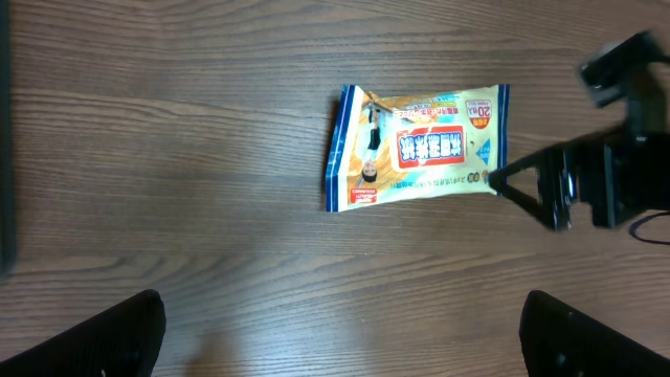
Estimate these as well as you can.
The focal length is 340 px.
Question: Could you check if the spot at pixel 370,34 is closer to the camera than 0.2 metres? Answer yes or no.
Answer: No

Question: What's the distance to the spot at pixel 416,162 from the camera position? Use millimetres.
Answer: 397 millimetres

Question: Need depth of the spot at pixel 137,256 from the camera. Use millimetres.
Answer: 351 millimetres

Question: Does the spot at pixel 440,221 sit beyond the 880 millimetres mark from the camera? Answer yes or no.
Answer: No

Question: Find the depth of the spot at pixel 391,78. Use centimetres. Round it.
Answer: 40 centimetres

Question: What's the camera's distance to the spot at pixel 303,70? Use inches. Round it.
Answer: 15 inches

